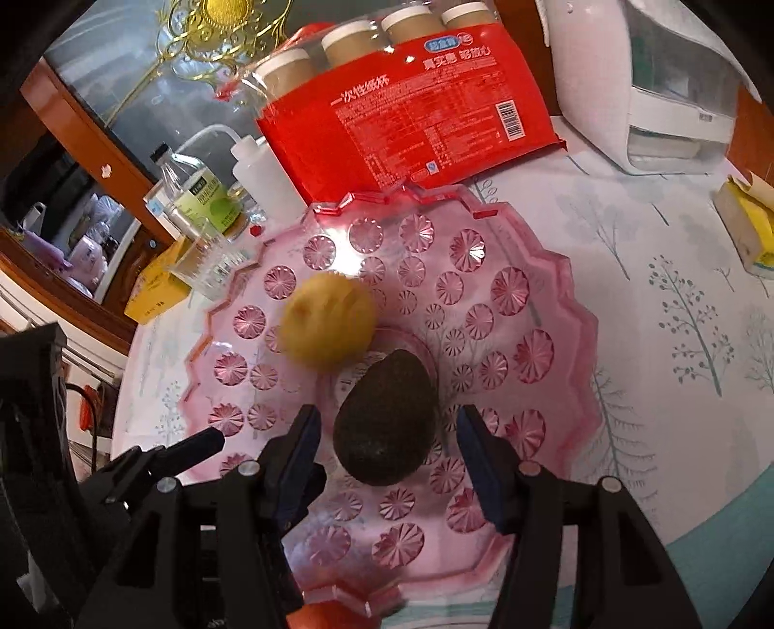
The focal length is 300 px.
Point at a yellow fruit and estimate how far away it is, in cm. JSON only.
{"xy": [329, 317], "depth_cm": 18.0}
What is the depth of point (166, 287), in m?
0.36
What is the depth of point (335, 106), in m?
0.19
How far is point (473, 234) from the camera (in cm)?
18.3
